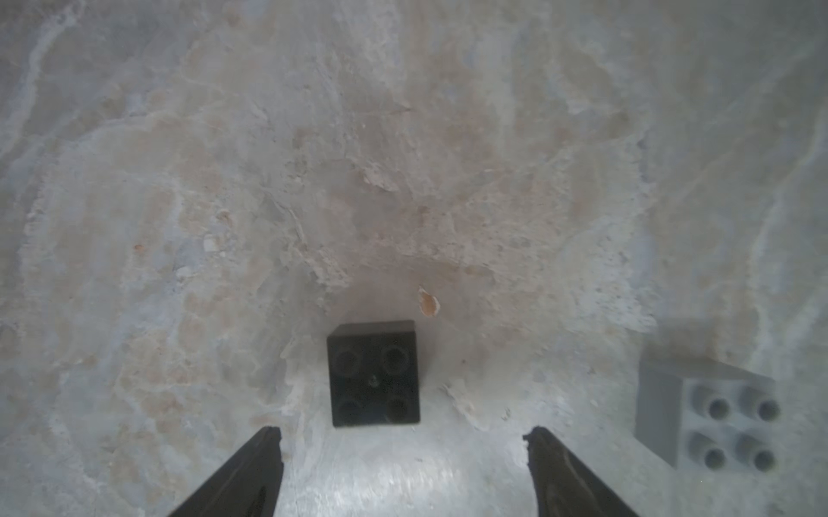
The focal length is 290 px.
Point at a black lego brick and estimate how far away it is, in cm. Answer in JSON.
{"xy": [372, 350], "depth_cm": 10.5}
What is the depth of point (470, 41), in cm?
11.5
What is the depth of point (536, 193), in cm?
11.7
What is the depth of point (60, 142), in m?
0.12
